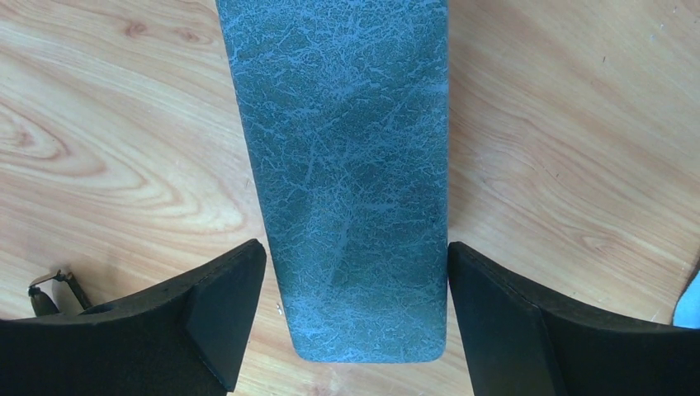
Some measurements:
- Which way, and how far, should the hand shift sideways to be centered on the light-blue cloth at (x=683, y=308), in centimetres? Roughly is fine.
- right: 16 centimetres
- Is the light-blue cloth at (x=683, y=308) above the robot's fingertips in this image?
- no
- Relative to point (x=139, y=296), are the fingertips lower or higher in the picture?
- higher
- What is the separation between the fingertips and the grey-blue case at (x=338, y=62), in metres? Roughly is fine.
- 0.07 metres
